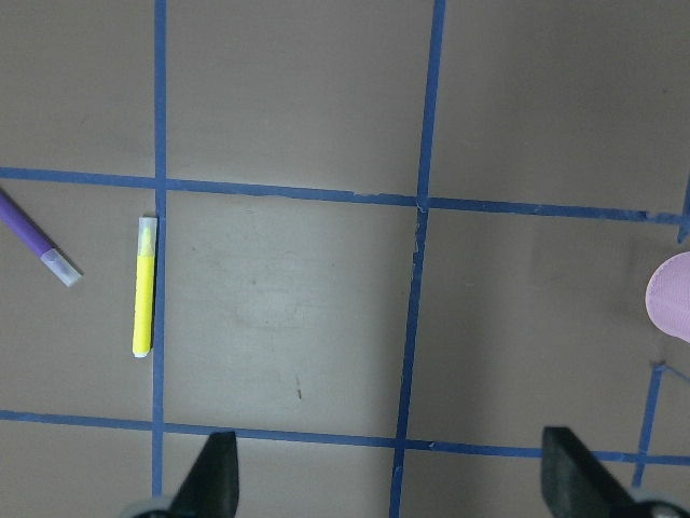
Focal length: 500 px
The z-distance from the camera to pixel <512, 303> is 47 centimeters.
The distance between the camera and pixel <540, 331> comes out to 48 centimeters.
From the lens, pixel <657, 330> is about 48 centimeters away.
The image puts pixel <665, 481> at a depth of 50 centimeters.
